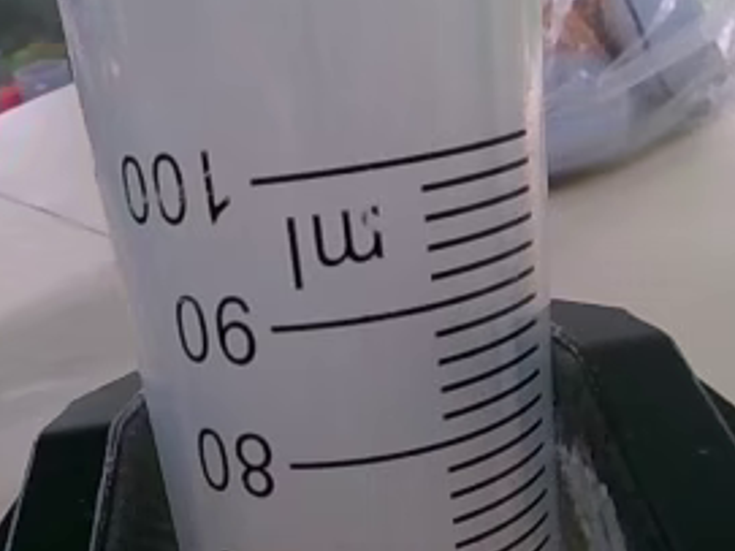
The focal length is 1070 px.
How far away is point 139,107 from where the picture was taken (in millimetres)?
71

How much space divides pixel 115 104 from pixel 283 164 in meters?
0.013

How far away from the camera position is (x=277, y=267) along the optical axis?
0.228 feet

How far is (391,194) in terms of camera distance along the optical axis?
6.9 centimetres

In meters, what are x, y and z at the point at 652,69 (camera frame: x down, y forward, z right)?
(-0.088, 0.482, 0.120)

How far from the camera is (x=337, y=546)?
2.94 inches

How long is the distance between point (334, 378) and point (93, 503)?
0.018 meters

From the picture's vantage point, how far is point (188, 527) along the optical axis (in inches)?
3.08

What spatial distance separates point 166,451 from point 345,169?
2.6cm

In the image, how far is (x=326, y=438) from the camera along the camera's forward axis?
0.072 metres

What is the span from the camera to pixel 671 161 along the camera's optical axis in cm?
48.4

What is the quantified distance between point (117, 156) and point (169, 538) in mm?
28

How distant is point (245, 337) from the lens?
71mm

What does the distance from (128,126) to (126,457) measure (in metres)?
0.024

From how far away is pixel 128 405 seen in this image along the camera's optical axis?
8.2cm

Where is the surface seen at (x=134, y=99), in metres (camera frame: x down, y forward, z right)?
(-0.012, 0.071, -0.016)

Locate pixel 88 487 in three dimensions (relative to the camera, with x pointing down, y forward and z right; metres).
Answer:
(0.015, 0.072, -0.019)

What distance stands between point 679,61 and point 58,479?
18.16 inches
